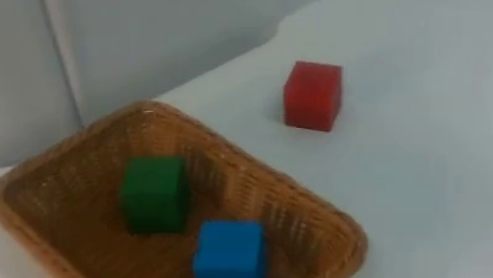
the blue cube at (230, 262) z distance from camera:
22 in.
the red cube at (314, 87) - width:
2 in.
the blue cube at (230, 262) distance from the green cube at (156, 192):
4 in.
